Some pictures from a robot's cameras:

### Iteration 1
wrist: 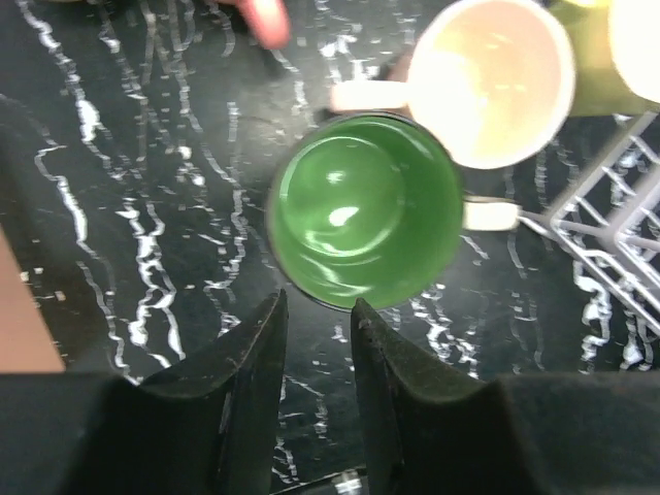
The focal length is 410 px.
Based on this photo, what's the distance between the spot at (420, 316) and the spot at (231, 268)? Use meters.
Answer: 0.158 m.

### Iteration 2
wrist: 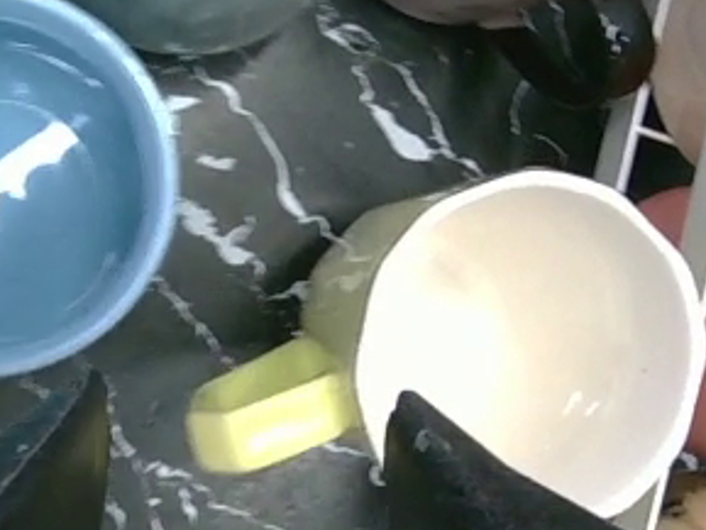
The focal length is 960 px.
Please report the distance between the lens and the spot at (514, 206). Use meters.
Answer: 0.225 m.
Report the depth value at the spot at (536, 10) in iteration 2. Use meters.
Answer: 0.280 m.
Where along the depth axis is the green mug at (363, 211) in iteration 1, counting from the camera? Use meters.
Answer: 0.299 m.
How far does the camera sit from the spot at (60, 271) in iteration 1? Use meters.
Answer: 0.301 m.
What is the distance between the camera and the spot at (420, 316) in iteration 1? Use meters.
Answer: 0.334 m.
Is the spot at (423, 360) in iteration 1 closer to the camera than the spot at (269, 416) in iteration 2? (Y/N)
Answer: Y.
